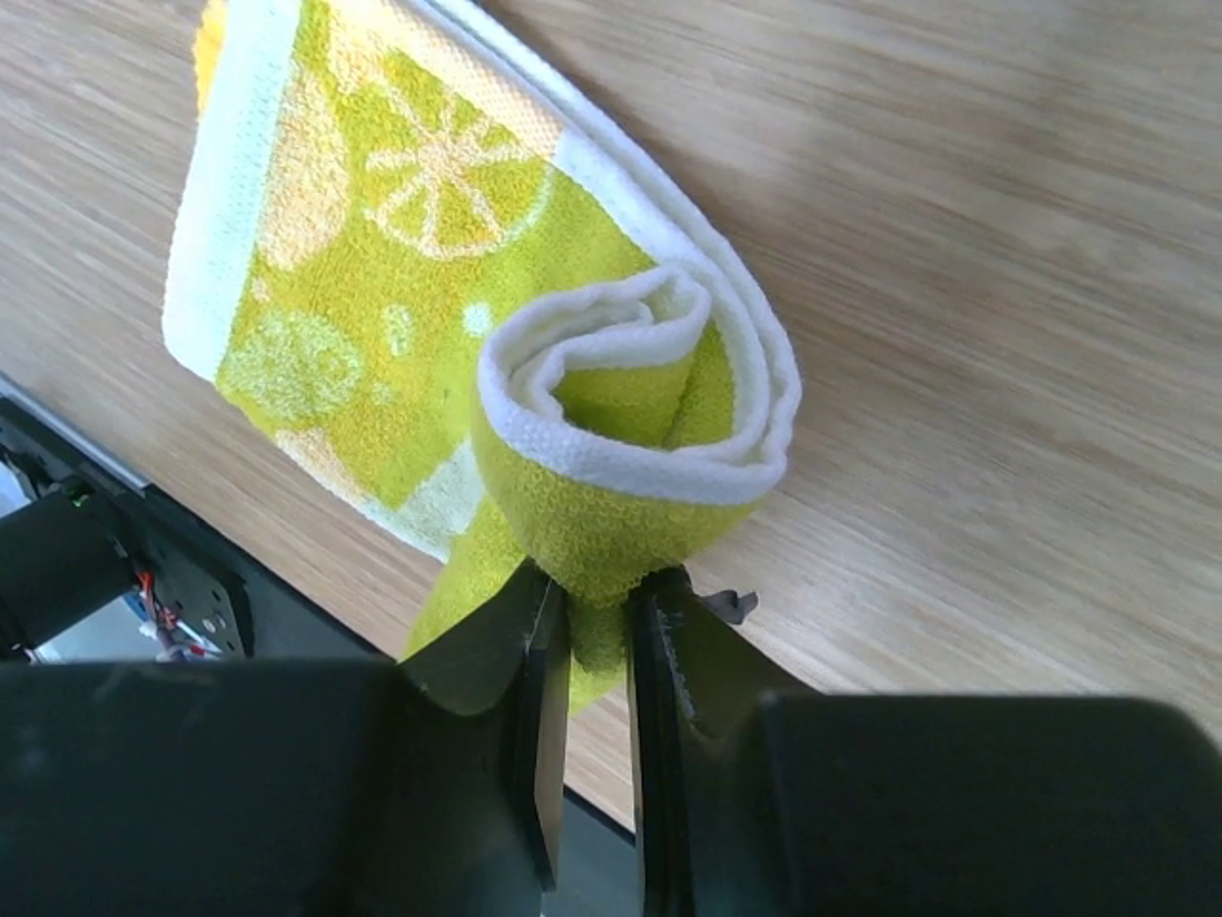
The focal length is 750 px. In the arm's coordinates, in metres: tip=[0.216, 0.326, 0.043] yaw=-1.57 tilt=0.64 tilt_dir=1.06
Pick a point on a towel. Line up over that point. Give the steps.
Towel: pixel (440, 277)
Where the gripper would land: (672, 478)
Error right in the picture ≈ -0.053 m
Error up in the picture ≈ 0.040 m
Picture right, in the arm's axes = (cos(yaw), sin(yaw)) = (cos(-1.57), sin(-1.57)) = (0.001, -1.000)
Picture up, in the arm's axes = (-sin(yaw), cos(yaw)) = (1.000, 0.001)
Move = error right × picture right + error up × picture up = -0.053 × (0.001, -1.000) + 0.040 × (1.000, 0.001) = (0.040, 0.053) m
New position = tip + move = (0.216, 0.326) + (0.040, 0.053) = (0.256, 0.379) m
Length of the move = √(0.040² + 0.053²) = 0.066 m
Lined up before the move (within 0.02 m)? 0.066 ≥ 0.02, so no
